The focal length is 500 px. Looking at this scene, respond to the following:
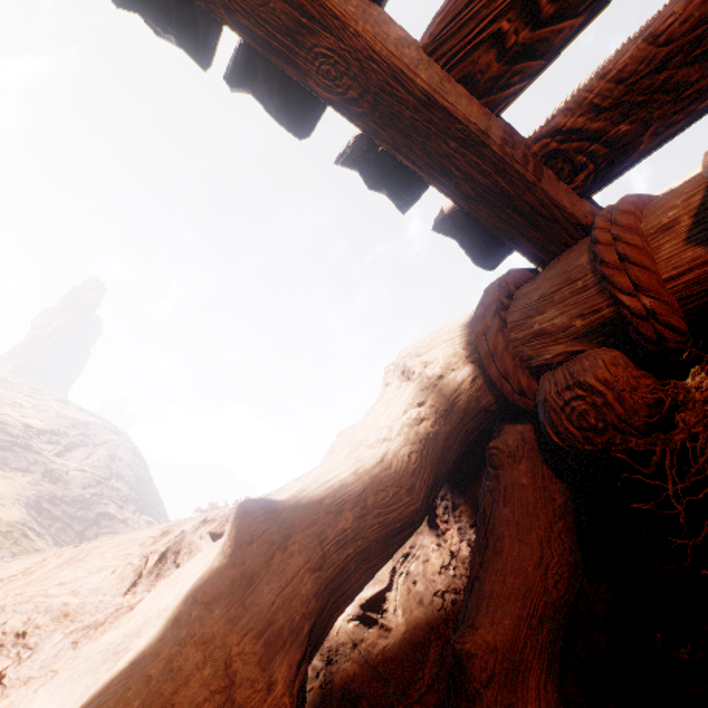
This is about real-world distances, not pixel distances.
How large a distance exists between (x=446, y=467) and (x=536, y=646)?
61 cm

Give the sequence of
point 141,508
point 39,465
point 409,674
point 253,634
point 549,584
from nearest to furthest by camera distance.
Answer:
point 253,634
point 549,584
point 409,674
point 39,465
point 141,508

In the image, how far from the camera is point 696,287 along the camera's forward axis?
118 cm

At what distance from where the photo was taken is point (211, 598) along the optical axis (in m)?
1.27

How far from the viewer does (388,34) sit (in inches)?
55.4

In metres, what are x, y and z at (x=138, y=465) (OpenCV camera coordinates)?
(-29.76, 15.75, 74.47)

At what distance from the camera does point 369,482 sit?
1533 mm

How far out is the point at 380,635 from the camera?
177cm

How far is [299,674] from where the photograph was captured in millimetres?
1218

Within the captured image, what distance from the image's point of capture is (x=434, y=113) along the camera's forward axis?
1482 mm

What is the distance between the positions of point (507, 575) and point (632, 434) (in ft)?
2.01

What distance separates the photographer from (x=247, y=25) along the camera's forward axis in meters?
1.47

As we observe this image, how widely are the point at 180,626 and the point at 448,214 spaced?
5.19 feet

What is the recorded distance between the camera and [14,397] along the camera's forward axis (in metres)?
71.8

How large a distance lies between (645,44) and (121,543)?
4.91 m

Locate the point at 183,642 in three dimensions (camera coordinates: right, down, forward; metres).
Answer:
(-0.38, 0.66, 1.21)

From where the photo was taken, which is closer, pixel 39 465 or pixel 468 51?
pixel 468 51

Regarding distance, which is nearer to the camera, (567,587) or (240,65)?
(567,587)

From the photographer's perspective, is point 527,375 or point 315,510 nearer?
point 315,510

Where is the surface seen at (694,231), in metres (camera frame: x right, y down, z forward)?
(0.87, -0.31, 1.17)

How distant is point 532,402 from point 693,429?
0.67 meters

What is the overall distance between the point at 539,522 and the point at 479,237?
1.10m

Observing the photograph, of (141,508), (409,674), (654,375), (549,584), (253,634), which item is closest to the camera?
(253,634)
